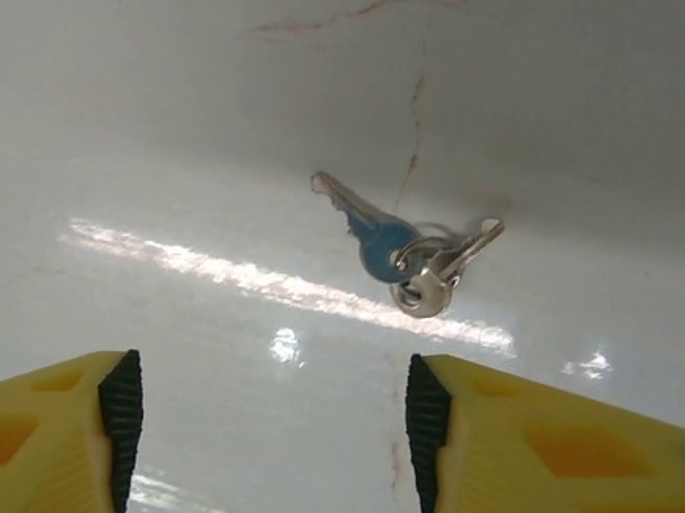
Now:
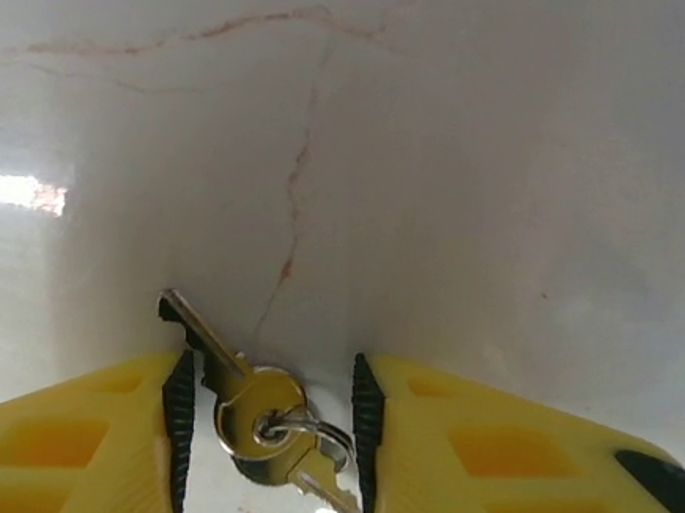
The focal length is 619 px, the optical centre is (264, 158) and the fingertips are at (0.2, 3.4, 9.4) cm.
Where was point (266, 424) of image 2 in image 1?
[395, 259]
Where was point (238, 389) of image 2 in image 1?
[372, 237]
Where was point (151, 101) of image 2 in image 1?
[327, 55]
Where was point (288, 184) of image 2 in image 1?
[412, 103]
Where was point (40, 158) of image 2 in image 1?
[262, 94]
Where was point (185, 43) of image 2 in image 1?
[347, 18]
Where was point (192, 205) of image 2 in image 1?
[349, 119]
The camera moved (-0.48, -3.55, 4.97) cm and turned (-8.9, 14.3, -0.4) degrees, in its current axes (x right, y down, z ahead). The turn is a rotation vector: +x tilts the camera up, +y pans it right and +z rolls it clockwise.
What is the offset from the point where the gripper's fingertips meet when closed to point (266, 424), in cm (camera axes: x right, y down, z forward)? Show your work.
In image 1: (395, 259)
Lens distortion: small
Corrected for the turn = (395, 259) rotated by (8.9, -14.3, 0.4) degrees = (237, 161)
Parallax in y = 161 - 424 = -263 px
Pixels from centre = 161 - 158 = 3 px
Depth = (focal length * move down - pixels from centre * move ahead) / parallax = (619 * (-3.55) - 3 * 4.97) / (-263) = (-2197.45 - 14.91) / (-263) = -2212.36 / (-263) = 8.4 cm
Right of the camera = (x - centre x) * depth / focal length = (266 - 264) * 8.4 / 619 = 0.0 cm
Down from the camera = (y - centre y) * depth / focal length = (424 - 158) * 8.4 / 619 = 3.6 cm
Offset = (right, down, depth) - fingertips = (0.0, 3.6, 8.4) - (0.2, 3.4, 9.4) = (-0.2, 0.2, -1.0) cm
Between the fingers? yes
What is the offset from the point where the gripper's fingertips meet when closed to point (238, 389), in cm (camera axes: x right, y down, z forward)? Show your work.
In image 1: (372, 237)
Lens distortion: small
Corrected for the turn = (372, 237) rotated by (8.9, -14.3, 0.4) degrees = (216, 140)
Parallax in y = 140 - 389 = -249 px
Pixels from centre = 140 - 158 = -18 px
Depth = (focal length * move down - pixels from centre * move ahead) / parallax = (619 * (-3.55) - (-18) * 4.97) / (-249) = (-2197.45 - (-89.46)) / (-249) = -2107.99 / (-249) = 8.5 cm
Right of the camera = (x - centre x) * depth / focal length = (238 - 264) * 8.5 / 619 = -0.4 cm
Down from the camera = (y - centre y) * depth / focal length = (389 - 158) * 8.5 / 619 = 3.2 cm
Offset = (right, down, depth) - fingertips = (-0.4, 3.2, 8.5) - (0.2, 3.4, 9.4) = (-0.6, -0.2, -0.9) cm
Between the fingers? yes
